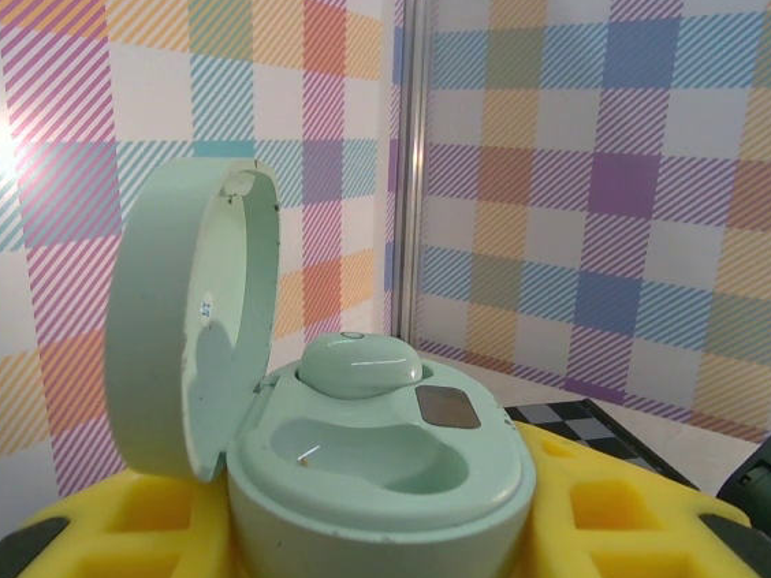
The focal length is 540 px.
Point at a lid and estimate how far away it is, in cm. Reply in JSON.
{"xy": [185, 416], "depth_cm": 5.6}
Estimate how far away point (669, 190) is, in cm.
72.9
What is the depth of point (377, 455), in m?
0.07
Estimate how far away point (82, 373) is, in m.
0.50
